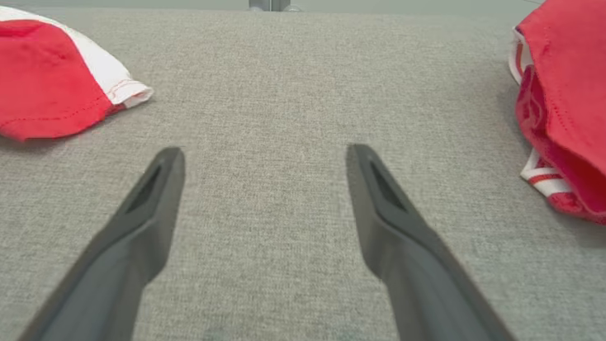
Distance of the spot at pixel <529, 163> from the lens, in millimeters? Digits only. 220
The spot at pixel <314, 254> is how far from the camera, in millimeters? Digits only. 176
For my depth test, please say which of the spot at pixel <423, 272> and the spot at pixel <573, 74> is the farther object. spot at pixel <573, 74>
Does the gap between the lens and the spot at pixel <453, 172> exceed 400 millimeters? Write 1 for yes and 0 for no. 0
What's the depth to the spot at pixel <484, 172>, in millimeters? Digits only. 218
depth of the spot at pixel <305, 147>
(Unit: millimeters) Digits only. 220
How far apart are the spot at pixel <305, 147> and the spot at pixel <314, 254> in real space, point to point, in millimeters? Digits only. 65
